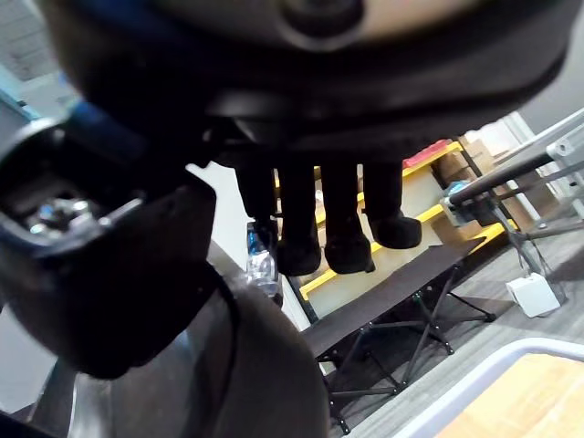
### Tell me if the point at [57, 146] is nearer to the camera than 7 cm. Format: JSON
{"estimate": true}

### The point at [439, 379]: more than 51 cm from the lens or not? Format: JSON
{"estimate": true}

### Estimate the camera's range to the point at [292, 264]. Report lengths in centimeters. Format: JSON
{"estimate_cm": 10.4}

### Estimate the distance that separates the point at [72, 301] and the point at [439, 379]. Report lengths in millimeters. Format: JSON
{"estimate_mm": 1536}

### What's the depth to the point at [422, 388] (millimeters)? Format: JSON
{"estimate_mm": 1257}

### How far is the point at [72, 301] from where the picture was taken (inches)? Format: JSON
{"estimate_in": 1.9}

